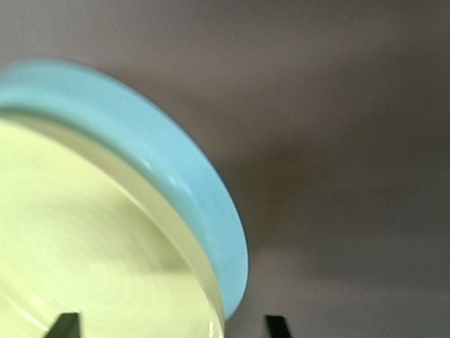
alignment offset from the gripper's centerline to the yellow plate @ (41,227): Left 8 cm, up 2 cm.
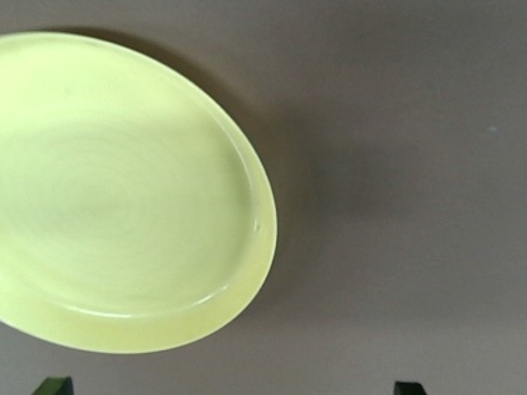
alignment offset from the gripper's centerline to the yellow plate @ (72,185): Left 9 cm, up 5 cm.
